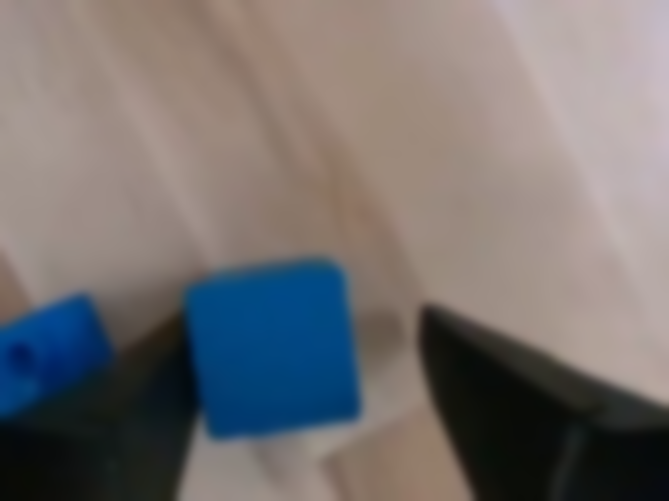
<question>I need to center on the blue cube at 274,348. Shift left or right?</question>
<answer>Left</answer>
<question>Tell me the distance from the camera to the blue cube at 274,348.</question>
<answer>8.6 cm</answer>
